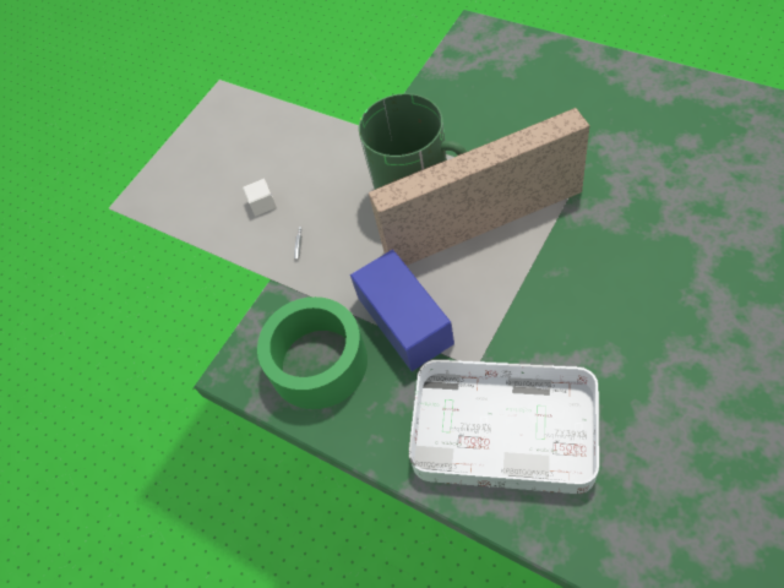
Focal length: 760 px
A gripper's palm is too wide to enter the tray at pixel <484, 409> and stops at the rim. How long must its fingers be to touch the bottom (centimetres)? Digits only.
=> 2.7
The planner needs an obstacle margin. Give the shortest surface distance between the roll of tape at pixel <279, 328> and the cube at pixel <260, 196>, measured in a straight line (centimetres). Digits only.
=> 16.2
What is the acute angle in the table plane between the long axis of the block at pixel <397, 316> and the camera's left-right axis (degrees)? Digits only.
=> 58
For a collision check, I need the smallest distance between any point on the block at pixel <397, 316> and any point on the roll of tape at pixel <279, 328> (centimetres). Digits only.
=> 2.1
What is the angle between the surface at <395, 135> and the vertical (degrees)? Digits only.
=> 1
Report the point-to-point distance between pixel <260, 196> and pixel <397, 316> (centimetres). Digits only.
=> 24.4
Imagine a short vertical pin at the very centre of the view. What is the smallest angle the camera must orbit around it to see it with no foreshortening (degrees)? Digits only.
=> 58
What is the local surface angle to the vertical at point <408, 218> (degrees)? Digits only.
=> 0
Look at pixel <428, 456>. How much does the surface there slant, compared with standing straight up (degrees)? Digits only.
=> 90
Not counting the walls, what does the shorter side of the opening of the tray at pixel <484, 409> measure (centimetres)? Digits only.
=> 10.7
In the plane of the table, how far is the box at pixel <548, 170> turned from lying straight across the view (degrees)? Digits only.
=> 22
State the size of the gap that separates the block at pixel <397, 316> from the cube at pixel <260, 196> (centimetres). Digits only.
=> 16.5
